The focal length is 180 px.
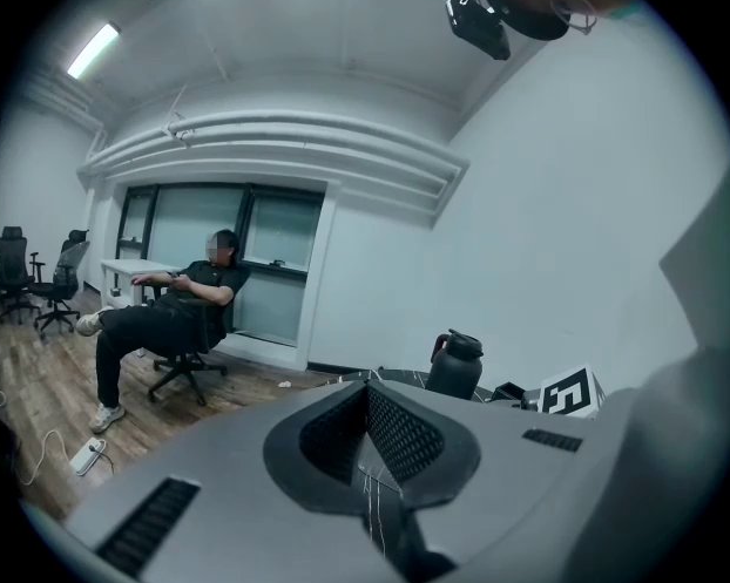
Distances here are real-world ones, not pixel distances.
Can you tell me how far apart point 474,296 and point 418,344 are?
0.687m

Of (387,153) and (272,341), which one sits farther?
(272,341)

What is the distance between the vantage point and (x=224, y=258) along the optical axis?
110.3 centimetres

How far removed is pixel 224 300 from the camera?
956 mm

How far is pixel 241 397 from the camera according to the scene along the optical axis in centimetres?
103.9

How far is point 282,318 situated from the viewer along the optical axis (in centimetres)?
183.9

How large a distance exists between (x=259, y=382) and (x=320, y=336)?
0.675 m

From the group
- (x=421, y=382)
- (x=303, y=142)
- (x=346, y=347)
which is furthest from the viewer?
(x=346, y=347)

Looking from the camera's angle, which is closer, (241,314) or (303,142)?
(303,142)

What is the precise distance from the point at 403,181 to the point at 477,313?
1.287m

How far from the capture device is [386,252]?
1.538 m

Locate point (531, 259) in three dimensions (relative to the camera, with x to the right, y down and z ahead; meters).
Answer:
(0.680, -0.132, 0.563)

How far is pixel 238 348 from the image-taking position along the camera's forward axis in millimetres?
1505

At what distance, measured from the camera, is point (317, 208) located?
1.677 m

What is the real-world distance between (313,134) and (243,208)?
3.479ft

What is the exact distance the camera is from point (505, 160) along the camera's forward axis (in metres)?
0.687

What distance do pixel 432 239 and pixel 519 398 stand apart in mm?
1371

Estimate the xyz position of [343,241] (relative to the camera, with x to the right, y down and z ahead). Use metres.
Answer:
(-0.189, -0.438, 1.499)

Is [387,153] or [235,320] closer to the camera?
[387,153]

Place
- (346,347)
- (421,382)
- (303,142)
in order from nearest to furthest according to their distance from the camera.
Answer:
(421,382), (303,142), (346,347)

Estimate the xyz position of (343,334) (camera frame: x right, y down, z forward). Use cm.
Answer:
(-20.4, 40.8, 162.8)

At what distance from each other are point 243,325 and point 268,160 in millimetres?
1769

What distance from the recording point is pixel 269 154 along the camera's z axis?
126.5 centimetres
